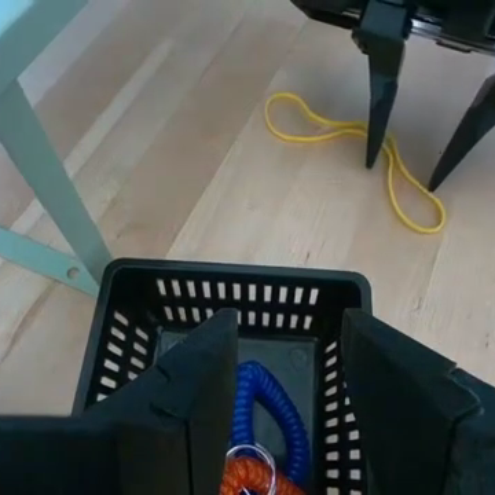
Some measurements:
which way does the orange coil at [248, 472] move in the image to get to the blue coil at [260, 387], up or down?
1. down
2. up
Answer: 2
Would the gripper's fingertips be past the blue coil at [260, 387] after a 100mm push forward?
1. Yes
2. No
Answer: 1
